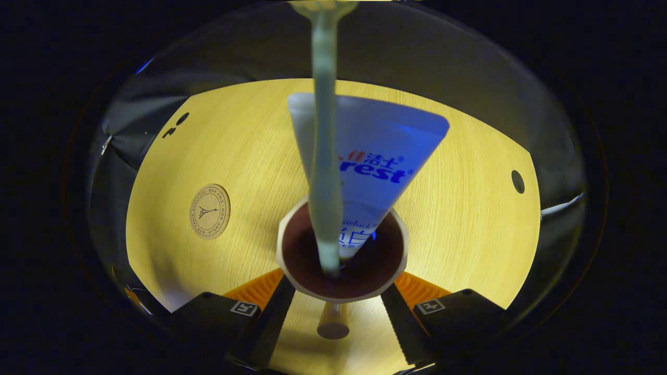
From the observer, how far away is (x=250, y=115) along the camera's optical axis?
26.1cm

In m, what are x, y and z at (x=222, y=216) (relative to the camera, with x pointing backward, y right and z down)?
(-0.200, -0.160, 0.040)

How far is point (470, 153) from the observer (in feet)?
0.711

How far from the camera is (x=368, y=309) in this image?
0.508 feet

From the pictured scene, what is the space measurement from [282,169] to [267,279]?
0.524 ft

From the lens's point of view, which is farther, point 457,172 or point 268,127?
point 268,127

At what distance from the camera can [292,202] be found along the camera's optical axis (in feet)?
0.668

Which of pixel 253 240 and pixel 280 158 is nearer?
pixel 253 240

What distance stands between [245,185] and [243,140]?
9.7cm

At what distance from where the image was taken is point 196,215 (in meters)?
0.202

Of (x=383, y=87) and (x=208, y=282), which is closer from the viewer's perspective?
(x=208, y=282)

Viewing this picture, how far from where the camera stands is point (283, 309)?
8.7cm

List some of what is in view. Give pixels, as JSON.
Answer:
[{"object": "cup", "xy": [299, 258]}]

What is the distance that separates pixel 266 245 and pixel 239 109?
30.7 cm

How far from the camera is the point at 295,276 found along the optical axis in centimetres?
8.9

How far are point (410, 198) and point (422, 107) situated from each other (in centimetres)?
21.5

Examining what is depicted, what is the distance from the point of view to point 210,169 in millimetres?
227

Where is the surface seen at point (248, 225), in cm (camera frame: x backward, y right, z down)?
(-19.6, -11.2, 4.9)
